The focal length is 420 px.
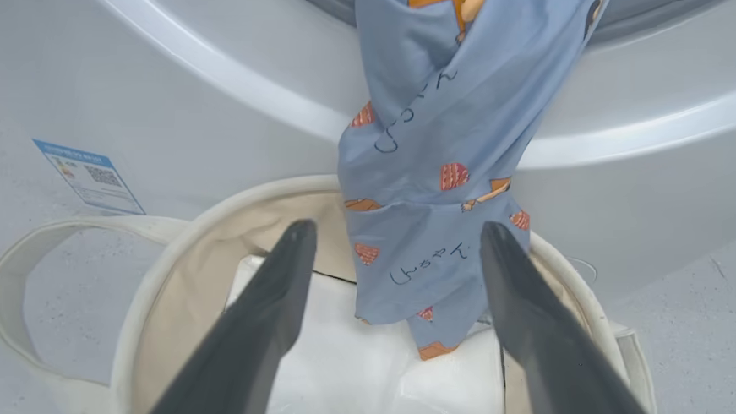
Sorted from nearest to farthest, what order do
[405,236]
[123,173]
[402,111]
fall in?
[402,111] < [405,236] < [123,173]

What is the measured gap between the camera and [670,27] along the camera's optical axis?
0.636 feet

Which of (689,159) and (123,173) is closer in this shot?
(689,159)

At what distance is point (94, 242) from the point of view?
0.47 m

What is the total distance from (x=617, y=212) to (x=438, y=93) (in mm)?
205

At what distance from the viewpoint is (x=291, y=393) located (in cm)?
33.7

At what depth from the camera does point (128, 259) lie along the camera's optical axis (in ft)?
1.53

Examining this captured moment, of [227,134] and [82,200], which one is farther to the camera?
[82,200]

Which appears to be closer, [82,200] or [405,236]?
[405,236]

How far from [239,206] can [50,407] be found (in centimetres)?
28.8

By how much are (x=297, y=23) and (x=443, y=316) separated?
230mm

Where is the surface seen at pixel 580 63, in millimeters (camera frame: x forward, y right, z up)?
(224, 123, 83)

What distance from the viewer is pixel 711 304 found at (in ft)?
1.68

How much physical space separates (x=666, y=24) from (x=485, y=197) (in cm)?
13.3

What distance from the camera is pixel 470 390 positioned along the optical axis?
35.8cm

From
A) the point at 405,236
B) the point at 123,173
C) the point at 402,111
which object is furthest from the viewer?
the point at 123,173

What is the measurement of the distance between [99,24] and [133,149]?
0.13m

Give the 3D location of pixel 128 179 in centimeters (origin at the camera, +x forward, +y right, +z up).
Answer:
(40.4, -22.0, 2.6)

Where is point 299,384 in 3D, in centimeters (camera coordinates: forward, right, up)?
(34.2, -5.3, -14.1)

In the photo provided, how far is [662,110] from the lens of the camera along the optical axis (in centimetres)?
23.3

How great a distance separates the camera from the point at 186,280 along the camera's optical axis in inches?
11.10

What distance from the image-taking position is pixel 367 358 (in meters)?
0.37

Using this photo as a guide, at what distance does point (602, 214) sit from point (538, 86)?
0.16 metres
